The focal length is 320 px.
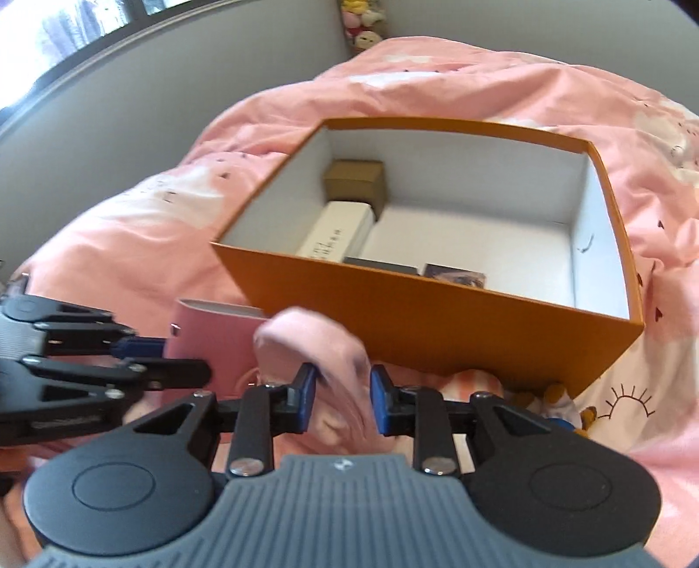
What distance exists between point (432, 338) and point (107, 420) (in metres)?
0.200

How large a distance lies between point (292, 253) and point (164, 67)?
50.96 inches

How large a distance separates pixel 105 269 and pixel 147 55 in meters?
1.270

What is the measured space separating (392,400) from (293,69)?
6.232 ft

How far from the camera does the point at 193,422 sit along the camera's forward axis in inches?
2.77

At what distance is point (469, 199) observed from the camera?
0.358 metres

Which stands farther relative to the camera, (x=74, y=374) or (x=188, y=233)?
(x=188, y=233)

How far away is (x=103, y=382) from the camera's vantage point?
0.406 feet

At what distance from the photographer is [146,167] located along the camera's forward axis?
1.126m

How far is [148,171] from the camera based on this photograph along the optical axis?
1.141 meters

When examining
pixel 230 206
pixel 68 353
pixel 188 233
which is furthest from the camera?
pixel 230 206

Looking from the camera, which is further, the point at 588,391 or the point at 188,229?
the point at 188,229

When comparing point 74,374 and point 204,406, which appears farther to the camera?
point 74,374

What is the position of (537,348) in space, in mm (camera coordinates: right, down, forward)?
(122, 34, 178)

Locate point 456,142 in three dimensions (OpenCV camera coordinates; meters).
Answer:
(0.121, -0.162, 0.307)

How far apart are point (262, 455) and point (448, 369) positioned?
8.27 inches

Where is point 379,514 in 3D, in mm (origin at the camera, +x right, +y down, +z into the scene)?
(6, 34, 43)

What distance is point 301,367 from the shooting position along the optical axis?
133 mm

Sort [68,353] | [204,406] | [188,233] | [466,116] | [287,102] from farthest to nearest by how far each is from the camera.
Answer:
1. [287,102]
2. [466,116]
3. [188,233]
4. [68,353]
5. [204,406]

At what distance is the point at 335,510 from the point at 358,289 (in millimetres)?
168

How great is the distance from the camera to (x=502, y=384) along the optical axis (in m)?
0.229

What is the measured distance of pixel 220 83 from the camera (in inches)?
47.63

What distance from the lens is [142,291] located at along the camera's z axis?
0.884ft
